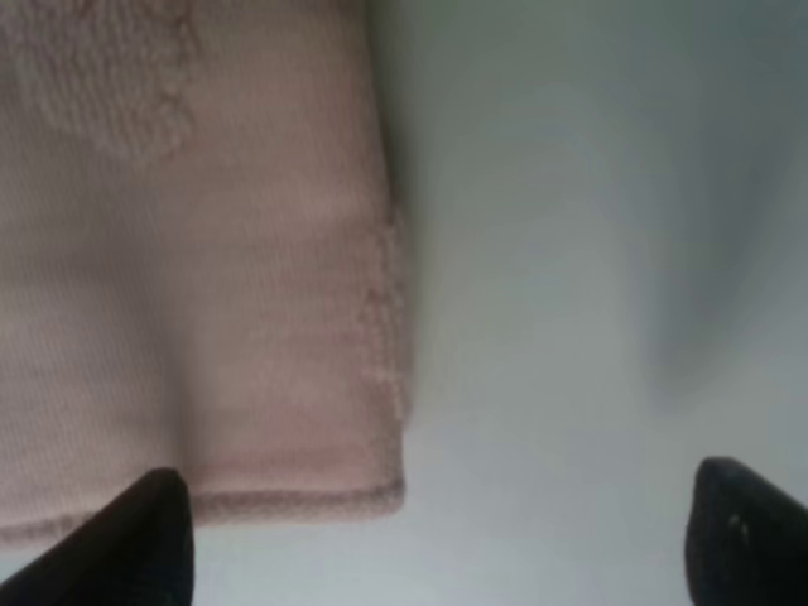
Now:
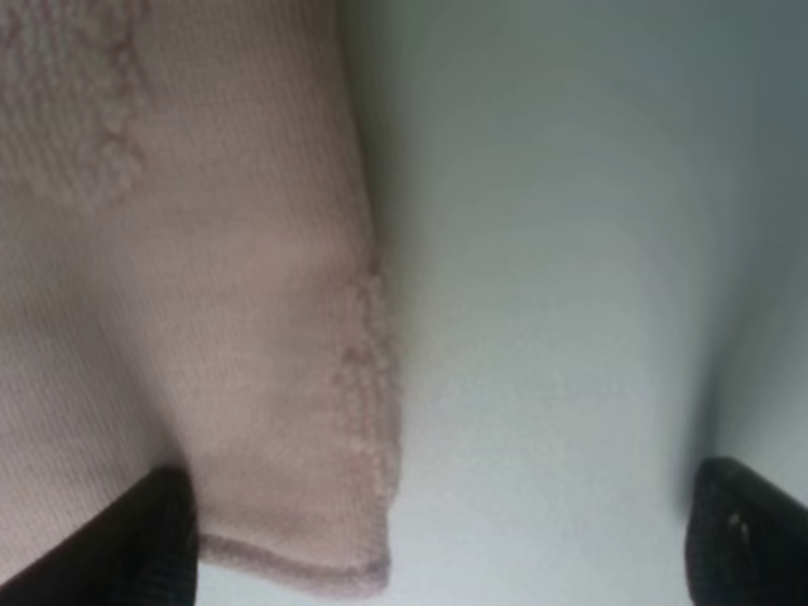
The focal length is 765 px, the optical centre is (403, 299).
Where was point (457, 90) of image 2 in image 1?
[464, 71]
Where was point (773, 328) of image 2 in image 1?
[729, 289]
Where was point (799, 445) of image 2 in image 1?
[751, 394]
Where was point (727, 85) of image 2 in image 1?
[693, 74]
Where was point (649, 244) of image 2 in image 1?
[624, 211]
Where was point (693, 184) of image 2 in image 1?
[663, 160]
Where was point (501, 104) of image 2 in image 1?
[502, 84]
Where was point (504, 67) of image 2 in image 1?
[505, 53]
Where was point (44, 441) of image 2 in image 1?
[85, 376]
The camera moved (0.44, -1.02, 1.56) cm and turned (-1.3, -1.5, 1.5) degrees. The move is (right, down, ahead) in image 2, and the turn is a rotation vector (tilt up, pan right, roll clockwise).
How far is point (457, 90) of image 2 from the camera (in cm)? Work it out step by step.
In image 1: (464, 71)
Lens distortion: small
Corrected for the turn = (464, 71) rotated by (1.3, 1.5, -1.5) degrees = (478, 50)
Disparity in y = 50 - 90 = -40 px
Pixels from centre = 50 - 299 = -249 px
Depth = (focal length * move down - pixels from centre * move ahead) / disparity = (765 * (-1.02) - (-249) * 1.56) / (-40) = (-780.3 - (-388.44)) / (-40) = -391.86 / (-40) = 9.8 cm
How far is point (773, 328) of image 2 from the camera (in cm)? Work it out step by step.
In image 1: (729, 289)
Lens distortion: small
Corrected for the turn = (729, 289) rotated by (1.3, 1.5, -1.5) degrees = (753, 263)
Disparity in y = 263 - 328 = -65 px
Pixels from centre = 263 - 299 = -36 px
Depth = (focal length * move down - pixels from centre * move ahead) / disparity = (765 * (-1.02) - (-36) * 1.56) / (-65) = (-780.3 - (-56.16)) / (-65) = -724.14 / (-65) = 11.1 cm
